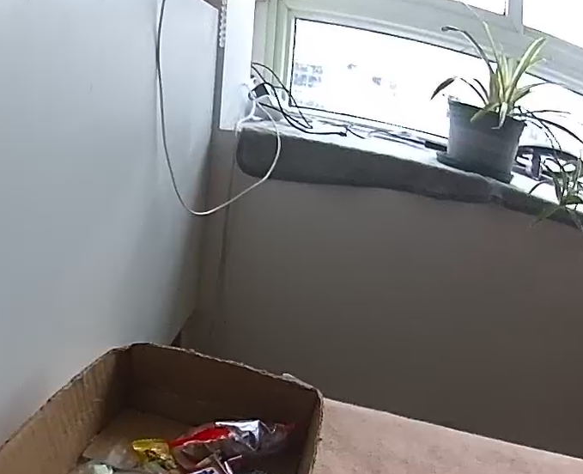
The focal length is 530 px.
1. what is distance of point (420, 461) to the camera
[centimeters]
Along the camera's viewing axis, point (420, 461) is 41.8 centimeters out.
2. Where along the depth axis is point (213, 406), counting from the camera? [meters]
The camera sees point (213, 406) at a depth of 0.397 meters.
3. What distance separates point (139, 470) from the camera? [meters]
In this image, the depth of point (139, 470) is roughly 0.316 meters.
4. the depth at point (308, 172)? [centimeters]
Relative to the camera, point (308, 172) sits at a depth of 85.7 centimeters.
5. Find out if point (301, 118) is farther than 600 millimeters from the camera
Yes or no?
yes
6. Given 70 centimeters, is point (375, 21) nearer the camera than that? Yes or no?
no
